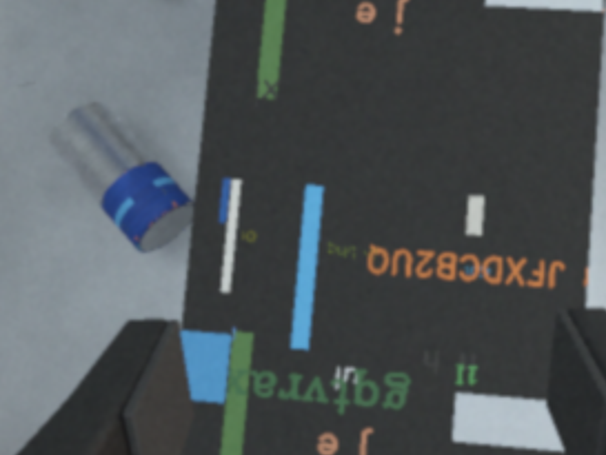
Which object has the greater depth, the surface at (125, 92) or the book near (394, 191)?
The surface at (125, 92).
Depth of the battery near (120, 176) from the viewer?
0.250 meters.
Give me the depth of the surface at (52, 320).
0.273 meters.
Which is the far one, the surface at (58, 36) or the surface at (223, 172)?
The surface at (58, 36).
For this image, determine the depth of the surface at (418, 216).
0.220 meters.
